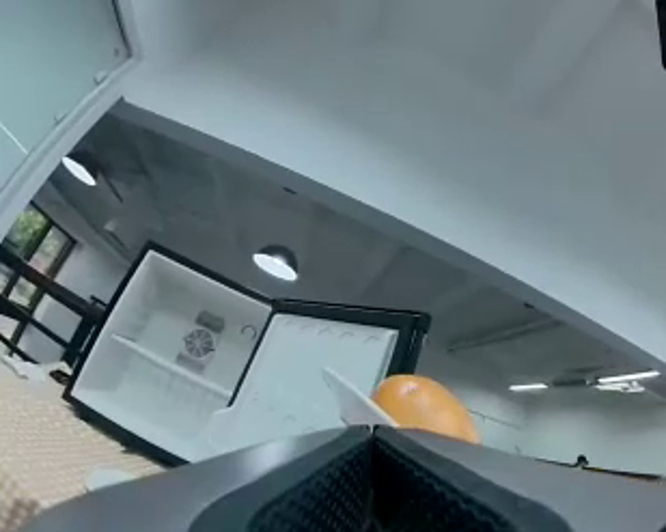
> Is the point at (283, 250) in excess of 4.6 meters from the lens?
nope
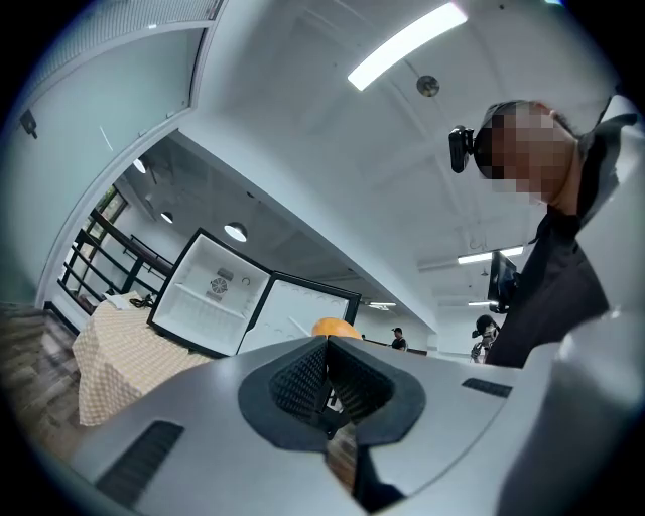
> Is the point at (369, 130) in excess of 0.9 meters from the lens?
yep
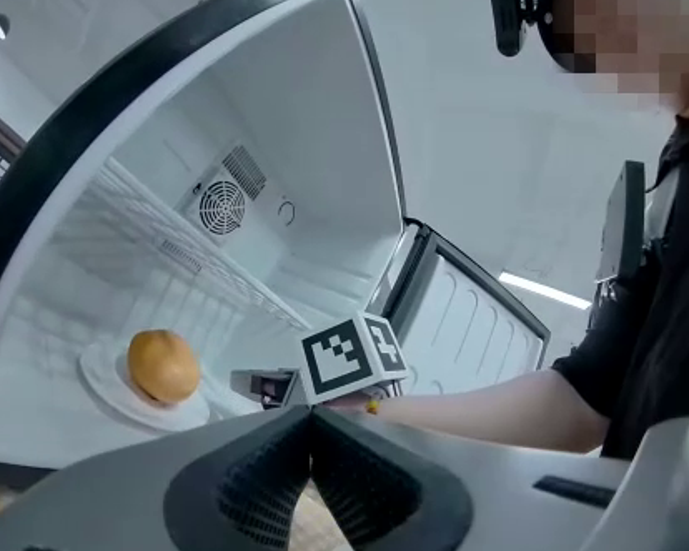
> Is the point at (411, 473) in excess of 0.1 meters from the lens?
nope
